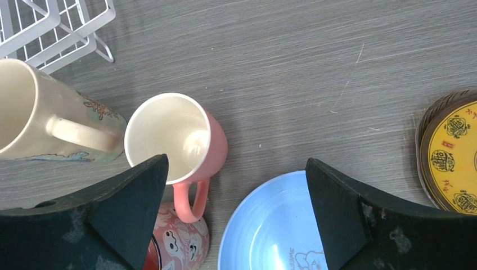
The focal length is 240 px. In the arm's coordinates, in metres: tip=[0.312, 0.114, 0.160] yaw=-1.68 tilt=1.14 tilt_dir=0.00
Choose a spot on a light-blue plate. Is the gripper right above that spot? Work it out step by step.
Light-blue plate: pixel (270, 238)
Going straight down, the gripper lands at: (266, 179)
Gap right in the picture: about 0.005 m
Gap up in the picture: about -0.065 m
Picture right, in the arm's axes = (cos(yaw), sin(yaw)) = (cos(-1.68), sin(-1.68)) = (-0.109, -0.994)
Picture up, in the arm's axes = (-sin(yaw), cos(yaw)) = (0.994, -0.109)
Move = gap right * picture right + gap up * picture up = 0.005 * (-0.109, -0.994) + (-0.065) * (0.994, -0.109) = (-0.065, 0.002) m
Target = tip + move = (0.312, 0.114) + (-0.065, 0.002) = (0.247, 0.116) m
Distance to move = sqrt((-0.065)^2 + 0.002^2) = 0.065 m
Lined up (within 0.02 m)? 0.065 >= 0.02, so no
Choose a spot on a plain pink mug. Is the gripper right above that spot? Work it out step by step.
Plain pink mug: pixel (172, 129)
Going straight down, the gripper lands at: (266, 179)
Gap right in the picture: about -0.096 m
Gap up in the picture: about 0.053 m
Picture right, in the arm's axes = (cos(yaw), sin(yaw)) = (cos(-1.68), sin(-1.68)) = (-0.109, -0.994)
Picture up, in the arm's axes = (-sin(yaw), cos(yaw)) = (0.994, -0.109)
Move = gap right * picture right + gap up * picture up = -0.096 * (-0.109, -0.994) + 0.053 * (0.994, -0.109) = (0.063, 0.090) m
Target = tip + move = (0.312, 0.114) + (0.063, 0.090) = (0.375, 0.204) m
Distance to move = sqrt(0.063^2 + 0.090^2) = 0.110 m
Lined up (within 0.02 m)? 0.110 >= 0.02, so no
